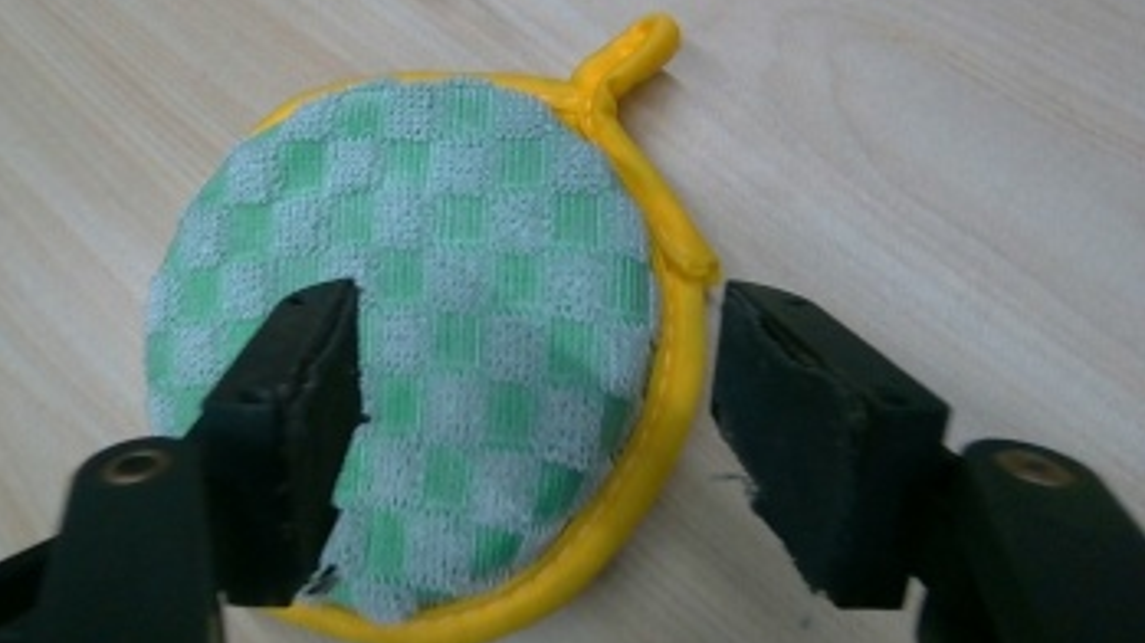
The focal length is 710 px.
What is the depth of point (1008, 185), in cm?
14.4
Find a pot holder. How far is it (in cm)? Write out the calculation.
Pixel: (460, 188)
Opposite edges: (382, 79), (502, 630)
Span in pixels = √((502 - 382)² + (630 - 79)²) = 564 px
Real span ≈ 11.0 cm
Distance = focal length × real span / span in pixels = 710 × 11.0 / 564 = 13.8 cm
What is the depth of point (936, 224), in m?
0.145
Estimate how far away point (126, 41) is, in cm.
20.1
